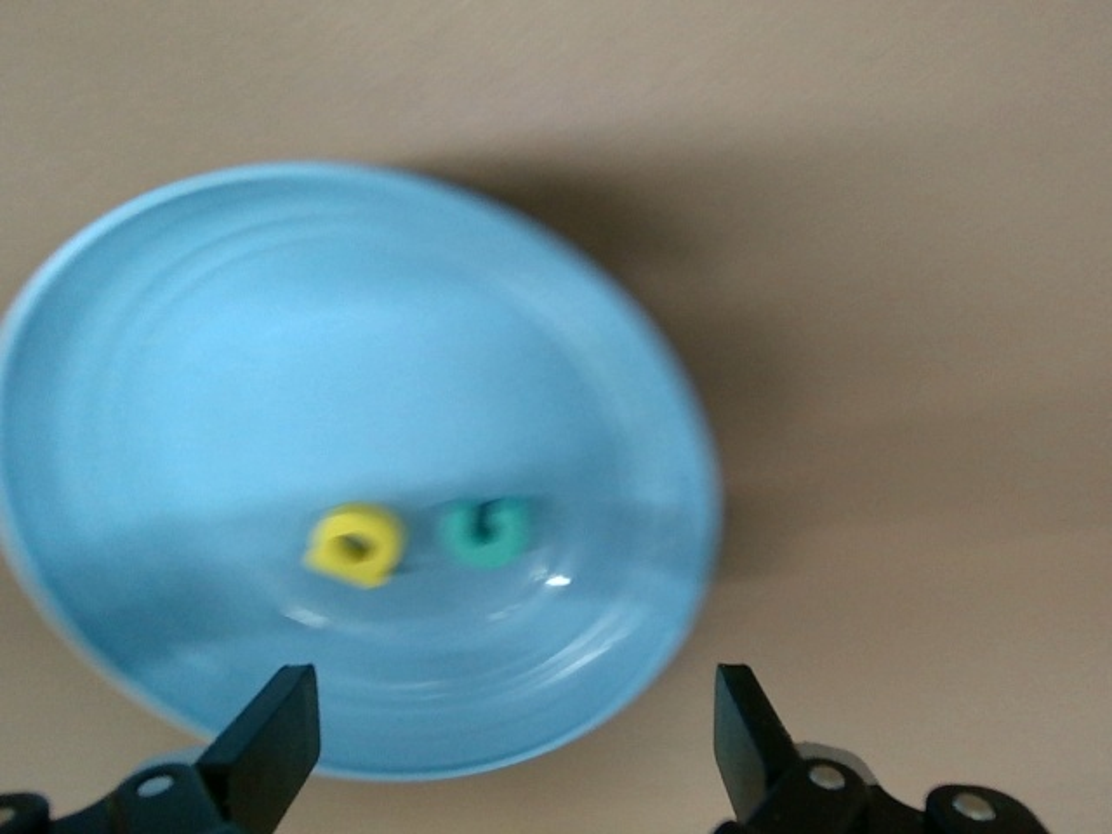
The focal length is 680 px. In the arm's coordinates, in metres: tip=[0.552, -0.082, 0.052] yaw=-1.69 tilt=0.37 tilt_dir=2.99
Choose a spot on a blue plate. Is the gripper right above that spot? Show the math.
Blue plate: pixel (268, 346)
Where the gripper would land: (529, 548)
Gap right in the image: about -0.069 m
Gap up in the image: about 0.067 m
Image right, in the arm's axes = (cos(yaw), sin(yaw)) = (cos(-1.69), sin(-1.69)) = (-0.119, -0.993)
Image up, in the arm's axes = (-sin(yaw), cos(yaw)) = (0.993, -0.119)
Move = gap right * image right + gap up * image up = -0.069 * (-0.119, -0.993) + 0.067 * (0.993, -0.119) = (0.075, 0.061) m
New position = tip + move = (0.552, -0.082) + (0.075, 0.061) = (0.627, -0.021) m
Distance to move = sqrt(0.075^2 + 0.061^2) = 0.097 m
Lined up (within 0.02 m)? 0.097 >= 0.02, so no
